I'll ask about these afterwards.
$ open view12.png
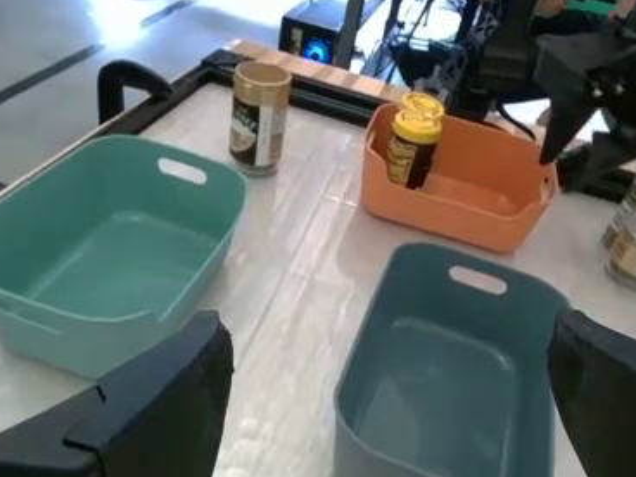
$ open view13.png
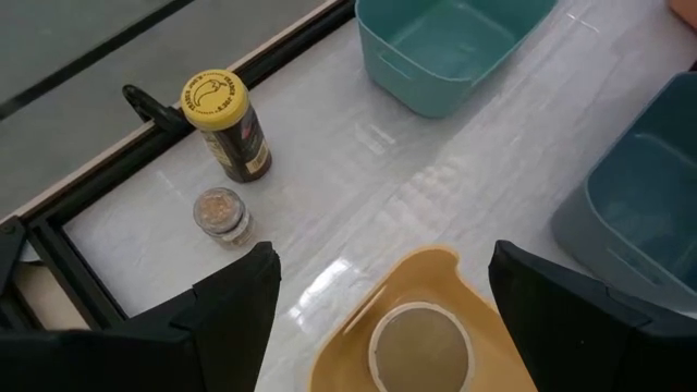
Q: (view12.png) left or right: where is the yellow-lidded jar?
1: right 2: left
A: 1
